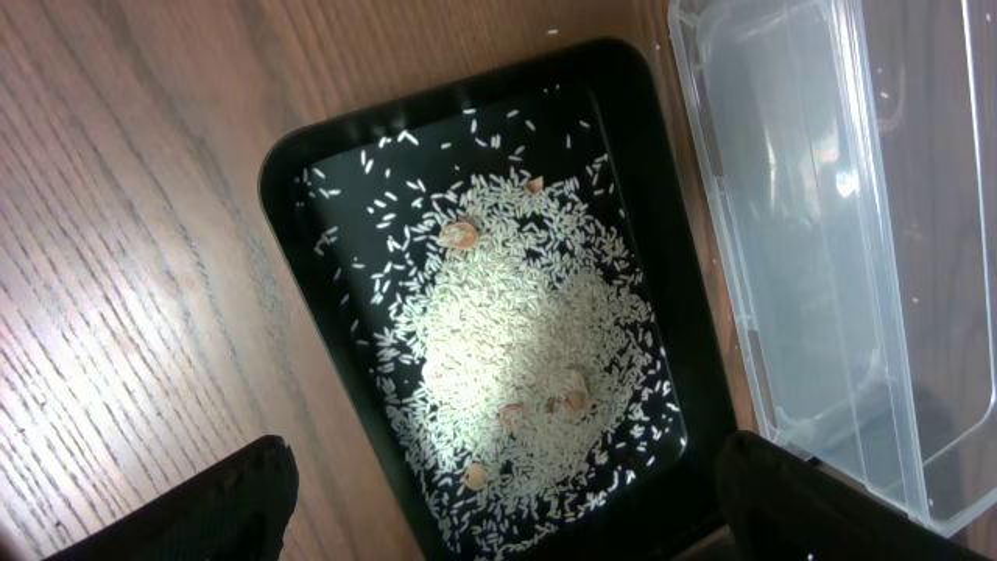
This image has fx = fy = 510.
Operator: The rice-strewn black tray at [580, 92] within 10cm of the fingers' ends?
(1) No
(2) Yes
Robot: (1) No
